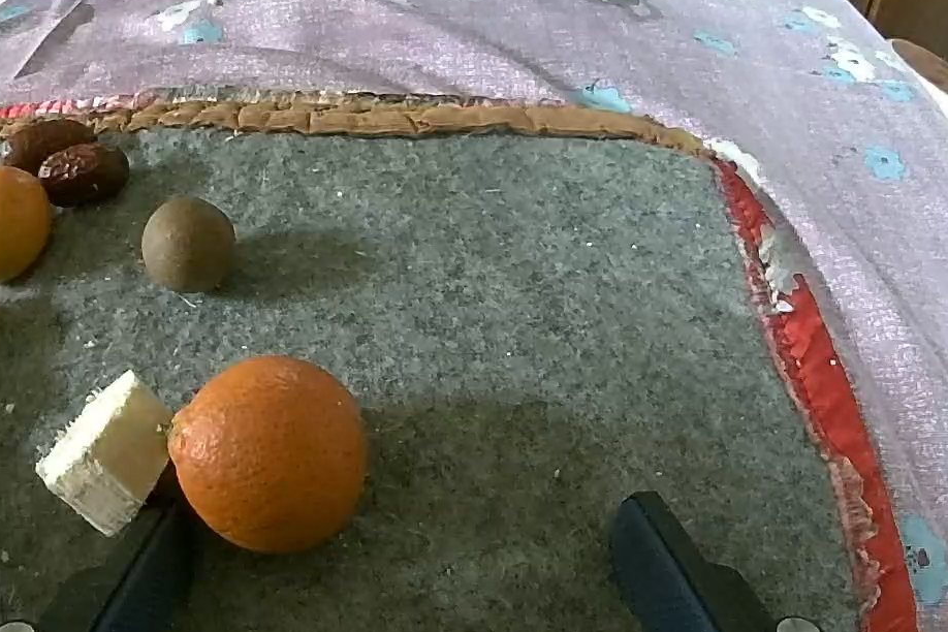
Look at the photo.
**Question:** If the large orange at (270, 442) tows the pale sandy block at (108, 461) behind it, which way is the pair heading in the image, right or left?
a: left b: right
**Answer:** b: right

**Question:** Suppose the purple flowered cloth at (797, 97) gets nudged to the left in the picture; would it end up more centred?
a: no b: yes
**Answer:** b: yes

**Question:** A curtain drawn sideways across the camera's view hides the large orange at (270, 442) sooner than the pale sandy block at (108, 461). Was it drawn from the right or left?
a: right b: left
**Answer:** a: right

**Question:** Would rotating the camera to the left push the purple flowered cloth at (797, 97) further from the centre of view?
a: yes b: no
**Answer:** a: yes

